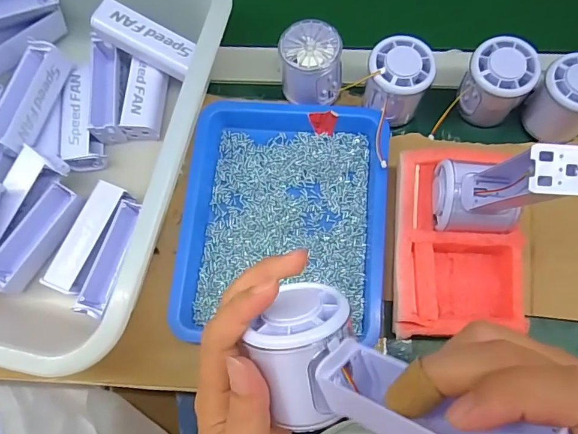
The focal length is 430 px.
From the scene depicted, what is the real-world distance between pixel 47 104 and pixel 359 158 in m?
0.286

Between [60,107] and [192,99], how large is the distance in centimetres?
15.3

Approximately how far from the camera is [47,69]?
400mm

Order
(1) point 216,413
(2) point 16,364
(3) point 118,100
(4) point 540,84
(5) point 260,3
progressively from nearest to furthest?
(1) point 216,413, (2) point 16,364, (4) point 540,84, (3) point 118,100, (5) point 260,3

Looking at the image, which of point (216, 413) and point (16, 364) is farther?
point (16, 364)

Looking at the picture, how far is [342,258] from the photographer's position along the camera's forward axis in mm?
372

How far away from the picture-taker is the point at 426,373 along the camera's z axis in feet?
0.510

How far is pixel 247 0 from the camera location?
0.926 meters

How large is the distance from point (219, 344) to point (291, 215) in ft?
0.662

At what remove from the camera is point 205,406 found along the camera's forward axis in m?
0.212

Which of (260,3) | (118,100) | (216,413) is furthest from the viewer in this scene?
(260,3)

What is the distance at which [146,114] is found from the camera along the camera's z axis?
0.411 m

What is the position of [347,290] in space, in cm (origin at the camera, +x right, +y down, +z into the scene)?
(5.1, 6.5, 36.2)

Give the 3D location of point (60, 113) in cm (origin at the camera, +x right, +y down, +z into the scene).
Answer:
(-21.1, -9.4, 41.9)

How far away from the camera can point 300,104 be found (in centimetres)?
41.9

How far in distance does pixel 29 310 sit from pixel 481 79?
17.31 inches

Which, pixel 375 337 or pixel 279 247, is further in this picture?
pixel 279 247

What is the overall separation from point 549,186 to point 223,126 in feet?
0.963

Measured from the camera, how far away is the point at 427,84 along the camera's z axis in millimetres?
361

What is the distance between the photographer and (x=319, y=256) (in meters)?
0.376

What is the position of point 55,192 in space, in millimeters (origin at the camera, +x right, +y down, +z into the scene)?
(-209, -19, 401)

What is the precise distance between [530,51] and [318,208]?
0.222 m

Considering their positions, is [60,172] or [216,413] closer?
[216,413]
